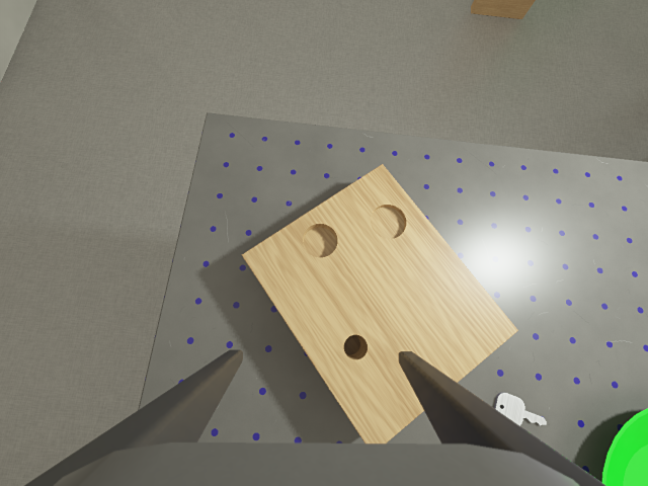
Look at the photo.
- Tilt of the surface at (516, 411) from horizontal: 0°
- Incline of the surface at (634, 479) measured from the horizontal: 0°
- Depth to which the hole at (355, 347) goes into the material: 1.5 in
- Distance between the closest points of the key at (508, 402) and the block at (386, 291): 1.8 in
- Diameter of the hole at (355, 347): 0.8 in
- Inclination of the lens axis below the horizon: 75°
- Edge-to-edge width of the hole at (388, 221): 1.3 in
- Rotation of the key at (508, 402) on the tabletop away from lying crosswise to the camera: 20°
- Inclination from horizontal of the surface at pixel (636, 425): 31°
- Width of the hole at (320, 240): 1.2 in
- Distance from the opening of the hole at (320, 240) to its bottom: 0.4 in
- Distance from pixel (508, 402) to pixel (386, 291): 6.1 in
